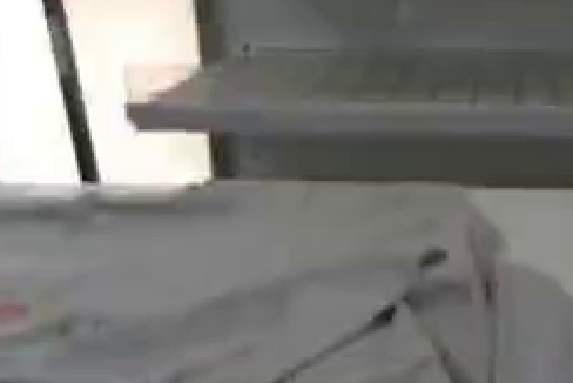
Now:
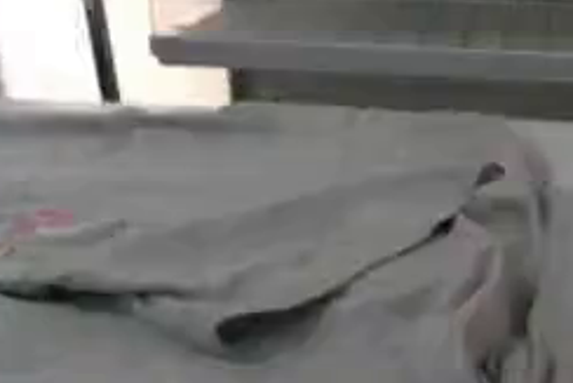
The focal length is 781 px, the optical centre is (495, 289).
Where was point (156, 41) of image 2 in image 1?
[131, 108]
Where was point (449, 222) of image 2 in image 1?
[390, 310]
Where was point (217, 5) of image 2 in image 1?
[193, 70]
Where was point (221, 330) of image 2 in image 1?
out of view
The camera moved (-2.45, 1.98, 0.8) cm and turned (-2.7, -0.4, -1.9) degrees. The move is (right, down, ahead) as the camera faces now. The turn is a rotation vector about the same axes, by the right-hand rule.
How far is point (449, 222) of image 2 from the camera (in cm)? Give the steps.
Match in image 1: (390, 310)
Lens distortion: small
Corrected for the turn = (390, 310) rotated by (2.7, 0.4, 1.9) degrees = (396, 270)
Parallax in x = 396 - 449 = -53 px
Pixels from centre = 396 - 495 = -99 px
Depth = (focal length * move right - pixels from centre * move ahead) / parallax = (781 * (-2.45) - (-99) * 0.8) / (-53) = (-1913.45 - (-79.2)) / (-53) = -1834.25 / (-53) = 34.6 cm
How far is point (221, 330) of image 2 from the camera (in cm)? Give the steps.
Match in image 1: out of view, so can't triangulate
Estimated depth: about 26.6 cm
